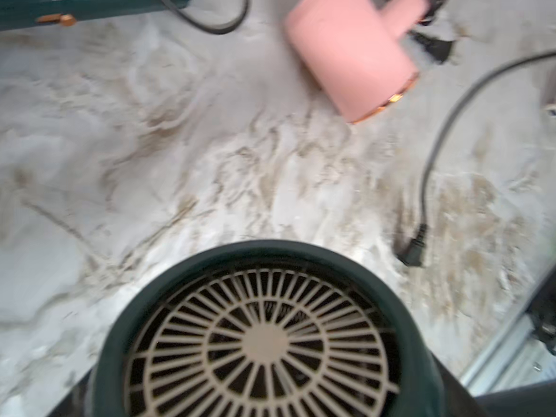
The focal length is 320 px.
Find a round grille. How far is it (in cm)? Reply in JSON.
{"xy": [264, 360], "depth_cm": 7.0}
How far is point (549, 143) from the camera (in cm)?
47.6
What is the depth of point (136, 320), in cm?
7.5
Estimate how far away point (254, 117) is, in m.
0.304
